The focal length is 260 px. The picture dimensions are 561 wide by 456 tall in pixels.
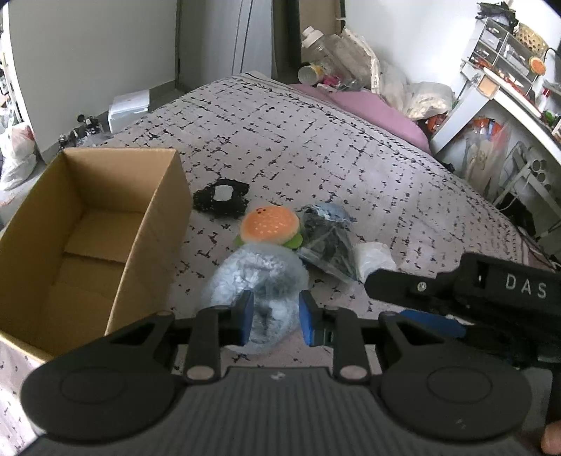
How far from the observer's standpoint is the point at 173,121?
38.3 cm

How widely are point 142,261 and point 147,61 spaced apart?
4.750 feet

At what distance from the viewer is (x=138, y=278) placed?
0.512 feet

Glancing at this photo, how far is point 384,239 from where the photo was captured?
310mm

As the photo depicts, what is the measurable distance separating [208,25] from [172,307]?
1373 mm

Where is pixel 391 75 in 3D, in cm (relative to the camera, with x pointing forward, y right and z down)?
(59.0, 32.4, -44.8)

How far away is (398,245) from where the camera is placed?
303mm

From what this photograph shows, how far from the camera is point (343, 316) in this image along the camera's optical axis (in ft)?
0.30

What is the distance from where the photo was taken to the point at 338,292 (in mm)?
252

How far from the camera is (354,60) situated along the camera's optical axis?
0.57 m

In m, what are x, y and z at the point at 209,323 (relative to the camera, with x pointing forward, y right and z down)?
(0.085, -0.023, 0.031)

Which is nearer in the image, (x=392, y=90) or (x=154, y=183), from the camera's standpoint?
(x=154, y=183)

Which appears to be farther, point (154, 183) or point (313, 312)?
point (154, 183)

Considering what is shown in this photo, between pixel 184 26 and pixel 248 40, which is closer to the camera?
pixel 248 40

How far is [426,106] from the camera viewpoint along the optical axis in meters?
0.54

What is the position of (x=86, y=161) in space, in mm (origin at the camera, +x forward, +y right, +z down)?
(215, -203, -77)

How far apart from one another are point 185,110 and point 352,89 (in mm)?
445

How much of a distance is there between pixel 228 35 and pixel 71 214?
3.904 ft

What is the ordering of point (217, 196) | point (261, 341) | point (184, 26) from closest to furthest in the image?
point (261, 341)
point (217, 196)
point (184, 26)

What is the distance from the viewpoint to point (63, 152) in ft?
0.67

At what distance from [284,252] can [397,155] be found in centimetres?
35.3

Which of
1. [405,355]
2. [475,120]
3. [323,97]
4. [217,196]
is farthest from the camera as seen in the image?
[475,120]
